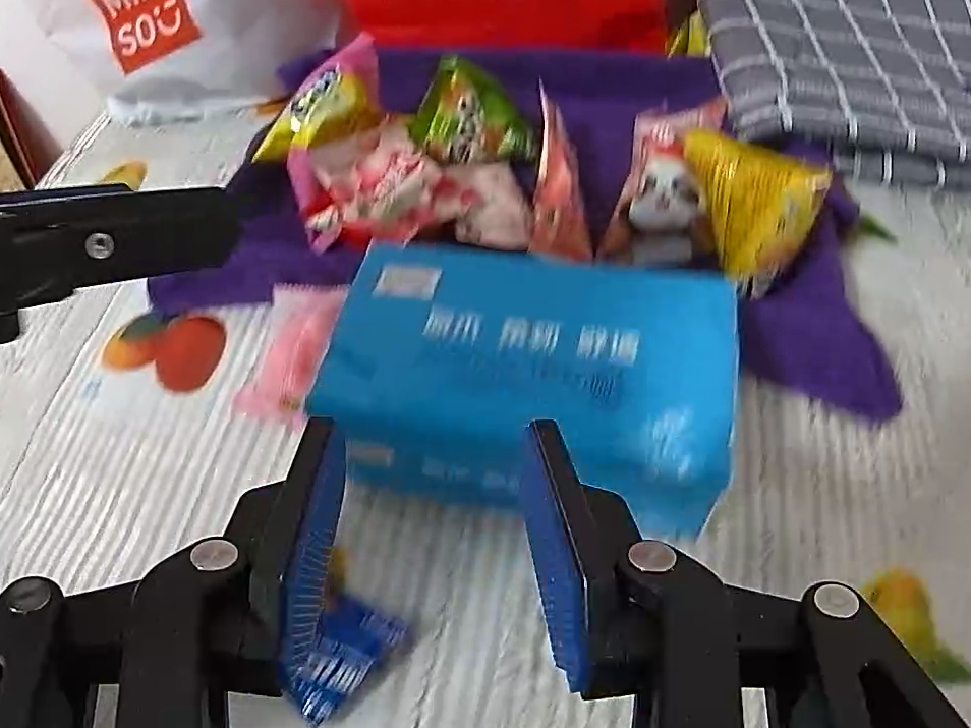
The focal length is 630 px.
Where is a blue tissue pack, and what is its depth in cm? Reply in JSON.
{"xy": [454, 348], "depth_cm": 22.6}
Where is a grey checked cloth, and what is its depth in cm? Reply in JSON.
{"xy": [906, 50], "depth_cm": 32.3}
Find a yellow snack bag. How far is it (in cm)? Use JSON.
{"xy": [764, 202], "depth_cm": 23.9}
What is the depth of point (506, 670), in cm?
19.6
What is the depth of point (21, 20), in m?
0.614
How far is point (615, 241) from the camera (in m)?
0.301
